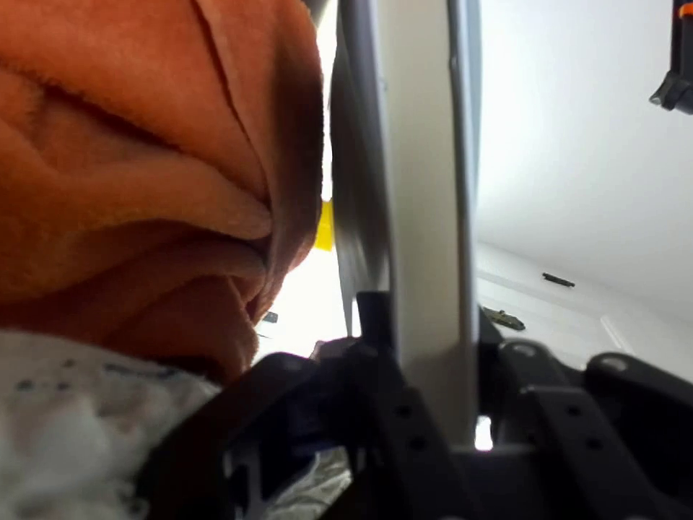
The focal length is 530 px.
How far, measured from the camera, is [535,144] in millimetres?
1810

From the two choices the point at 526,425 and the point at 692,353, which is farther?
the point at 692,353

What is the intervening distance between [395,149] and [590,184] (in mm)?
1946

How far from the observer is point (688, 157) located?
175.3 cm

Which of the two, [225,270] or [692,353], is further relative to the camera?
[692,353]

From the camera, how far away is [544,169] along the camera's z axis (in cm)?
187.3

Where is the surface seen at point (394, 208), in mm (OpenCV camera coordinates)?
(12, -13, 135)

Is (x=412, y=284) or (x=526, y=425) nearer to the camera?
(x=526, y=425)

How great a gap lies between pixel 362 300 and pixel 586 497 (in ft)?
0.293

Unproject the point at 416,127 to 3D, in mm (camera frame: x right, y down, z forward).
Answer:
(17, -33, 133)

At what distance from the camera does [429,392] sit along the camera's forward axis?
0.134 metres

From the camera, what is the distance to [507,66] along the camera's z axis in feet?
5.356

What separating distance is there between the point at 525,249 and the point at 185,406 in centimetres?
216.4

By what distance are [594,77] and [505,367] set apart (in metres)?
1.748

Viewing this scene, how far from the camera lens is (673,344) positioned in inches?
77.38

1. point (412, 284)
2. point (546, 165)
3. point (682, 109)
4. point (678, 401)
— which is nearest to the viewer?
point (678, 401)

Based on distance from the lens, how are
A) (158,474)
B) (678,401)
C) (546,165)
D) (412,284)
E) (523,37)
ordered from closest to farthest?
(158,474) < (678,401) < (412,284) < (523,37) < (546,165)

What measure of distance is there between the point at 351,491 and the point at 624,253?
2233 mm

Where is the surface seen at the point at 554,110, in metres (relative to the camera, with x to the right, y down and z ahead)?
(0.651, -0.471, 1.714)

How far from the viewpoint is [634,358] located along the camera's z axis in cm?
12.5

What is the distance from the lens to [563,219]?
78.96 inches

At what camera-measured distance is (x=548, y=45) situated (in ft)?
5.168

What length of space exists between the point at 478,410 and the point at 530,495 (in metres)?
0.048
